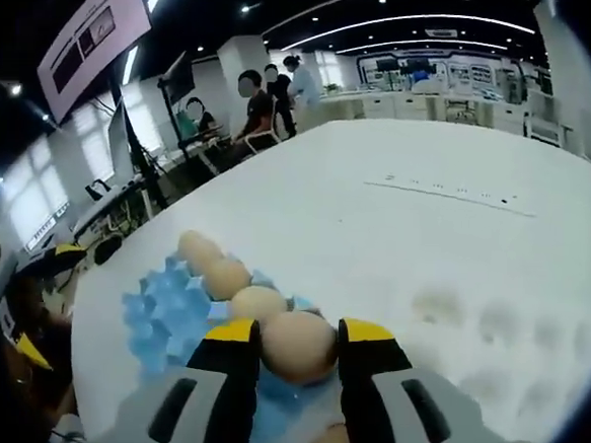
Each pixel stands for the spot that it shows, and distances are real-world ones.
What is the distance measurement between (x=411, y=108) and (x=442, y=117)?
0.609m

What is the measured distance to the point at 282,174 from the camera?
47.4 centimetres

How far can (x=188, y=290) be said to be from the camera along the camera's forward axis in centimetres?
17.4

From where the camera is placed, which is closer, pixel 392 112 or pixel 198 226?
pixel 198 226

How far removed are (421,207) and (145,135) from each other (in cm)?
470.0

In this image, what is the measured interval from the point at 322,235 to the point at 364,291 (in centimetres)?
9.7

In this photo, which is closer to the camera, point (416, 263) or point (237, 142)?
point (416, 263)

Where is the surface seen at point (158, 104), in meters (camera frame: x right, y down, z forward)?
(-2.840, -2.404, 3.266)

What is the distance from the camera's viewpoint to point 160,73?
3075mm

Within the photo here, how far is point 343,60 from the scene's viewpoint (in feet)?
15.721

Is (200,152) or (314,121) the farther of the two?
(314,121)

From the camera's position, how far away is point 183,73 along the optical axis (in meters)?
1.149

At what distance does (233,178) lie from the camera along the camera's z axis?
0.553m

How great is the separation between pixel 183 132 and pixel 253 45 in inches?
131.58

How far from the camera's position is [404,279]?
0.568ft

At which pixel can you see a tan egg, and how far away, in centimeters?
(297,347), 8.4 centimeters

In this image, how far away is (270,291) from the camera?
0.467 feet

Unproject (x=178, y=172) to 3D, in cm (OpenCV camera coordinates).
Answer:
(-111.4, -46.3, 179.1)
